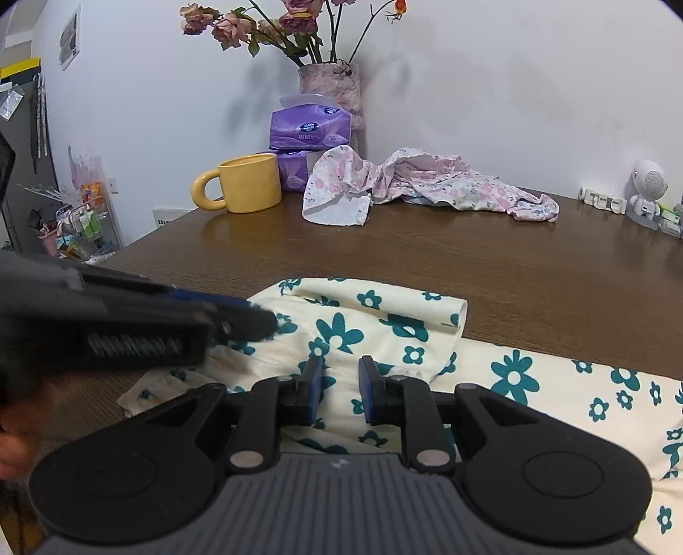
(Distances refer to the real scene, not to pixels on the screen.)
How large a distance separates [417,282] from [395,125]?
0.508 m

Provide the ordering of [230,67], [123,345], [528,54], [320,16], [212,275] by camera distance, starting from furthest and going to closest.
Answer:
[230,67] → [320,16] → [528,54] → [212,275] → [123,345]

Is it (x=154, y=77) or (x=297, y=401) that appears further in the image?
(x=154, y=77)

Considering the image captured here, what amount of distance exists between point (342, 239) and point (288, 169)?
0.233 meters

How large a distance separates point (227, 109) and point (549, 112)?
0.829 m

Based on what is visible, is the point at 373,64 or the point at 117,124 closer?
the point at 373,64

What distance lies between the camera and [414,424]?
0.231 ft

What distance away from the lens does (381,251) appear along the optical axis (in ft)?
1.069

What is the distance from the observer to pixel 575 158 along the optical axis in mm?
482

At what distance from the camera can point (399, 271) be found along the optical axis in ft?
0.947

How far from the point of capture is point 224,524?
0.036 m

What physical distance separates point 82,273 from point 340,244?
0.259m

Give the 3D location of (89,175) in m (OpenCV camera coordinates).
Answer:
(-1.435, -0.647, 1.302)

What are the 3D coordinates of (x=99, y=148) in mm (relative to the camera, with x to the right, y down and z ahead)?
(-1241, -719, 1163)

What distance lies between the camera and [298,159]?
19.52 inches

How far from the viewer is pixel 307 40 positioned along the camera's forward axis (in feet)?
1.588

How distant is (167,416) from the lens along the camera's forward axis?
69mm

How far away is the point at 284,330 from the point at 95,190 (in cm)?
176.9

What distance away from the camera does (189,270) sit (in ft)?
1.041

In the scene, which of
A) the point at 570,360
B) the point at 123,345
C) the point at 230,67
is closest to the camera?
the point at 123,345

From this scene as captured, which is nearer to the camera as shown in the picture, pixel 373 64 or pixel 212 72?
pixel 373 64

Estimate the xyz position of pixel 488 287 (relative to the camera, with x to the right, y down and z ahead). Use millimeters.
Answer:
(129, -2, 258)

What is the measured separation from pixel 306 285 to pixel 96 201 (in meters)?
1.727
